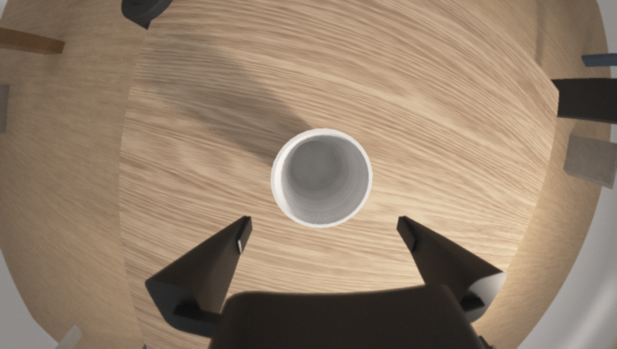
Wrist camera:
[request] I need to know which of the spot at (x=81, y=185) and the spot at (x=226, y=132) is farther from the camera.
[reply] The spot at (x=81, y=185), I'd say.
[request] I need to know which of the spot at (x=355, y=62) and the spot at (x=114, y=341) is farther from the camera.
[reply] The spot at (x=114, y=341), I'd say.
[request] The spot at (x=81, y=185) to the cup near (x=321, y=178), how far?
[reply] Roughly 151.6 cm.
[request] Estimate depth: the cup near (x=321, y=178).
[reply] It's about 25.6 cm away.
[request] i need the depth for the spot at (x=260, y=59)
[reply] 22.6 cm.
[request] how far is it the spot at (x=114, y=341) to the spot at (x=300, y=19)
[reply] Best guess: 283.0 cm.
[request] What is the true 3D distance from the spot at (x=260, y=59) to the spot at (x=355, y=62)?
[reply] It comes to 10.7 cm.
